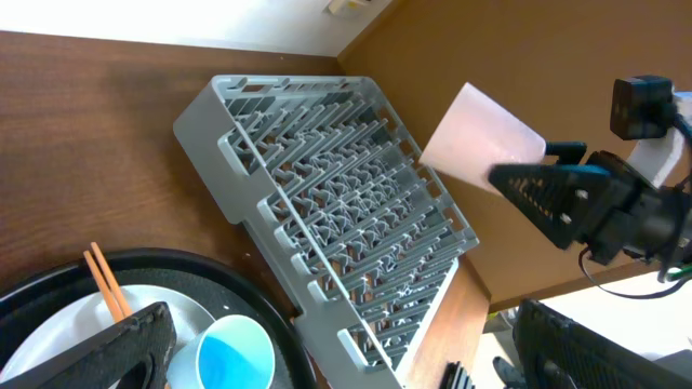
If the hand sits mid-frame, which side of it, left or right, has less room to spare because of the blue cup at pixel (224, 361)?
Left
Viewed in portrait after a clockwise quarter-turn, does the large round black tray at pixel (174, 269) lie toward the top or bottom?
Top
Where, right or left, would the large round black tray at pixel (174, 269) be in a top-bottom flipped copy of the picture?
Left
